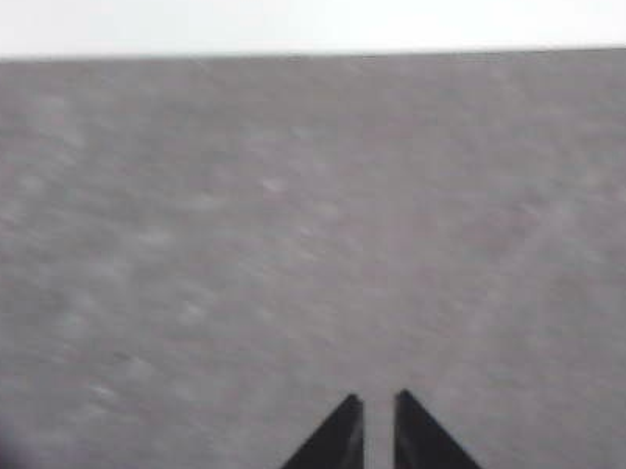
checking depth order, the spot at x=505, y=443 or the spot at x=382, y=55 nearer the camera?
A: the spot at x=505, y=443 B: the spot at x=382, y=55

A

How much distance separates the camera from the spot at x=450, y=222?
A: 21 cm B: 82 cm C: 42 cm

C

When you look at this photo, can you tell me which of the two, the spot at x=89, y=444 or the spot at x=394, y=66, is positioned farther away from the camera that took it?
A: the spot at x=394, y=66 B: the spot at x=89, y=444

A

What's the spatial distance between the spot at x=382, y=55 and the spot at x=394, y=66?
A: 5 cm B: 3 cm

B

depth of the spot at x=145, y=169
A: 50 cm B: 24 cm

A

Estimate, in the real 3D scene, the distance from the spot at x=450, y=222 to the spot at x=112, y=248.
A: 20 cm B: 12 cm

A

